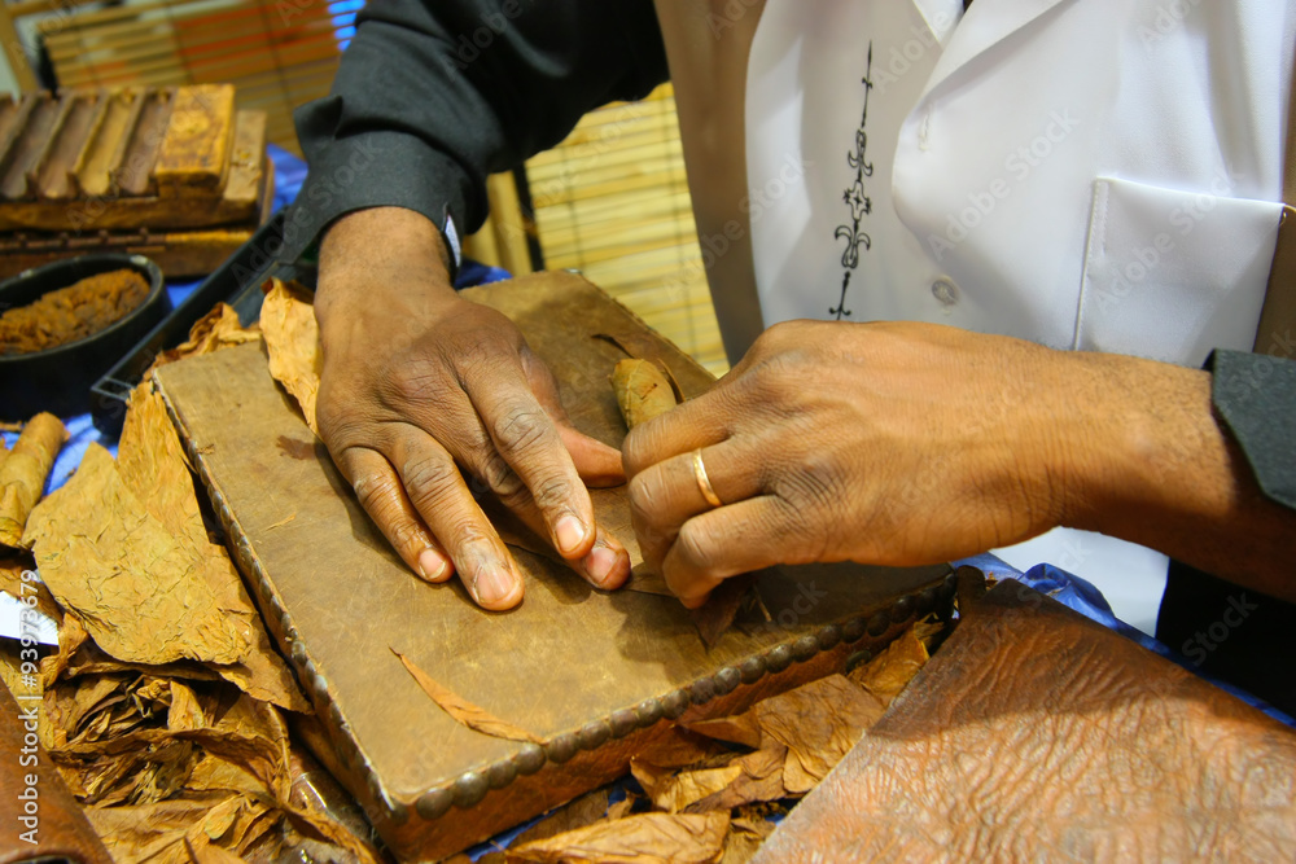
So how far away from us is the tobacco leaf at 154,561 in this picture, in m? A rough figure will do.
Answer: 0.51 m
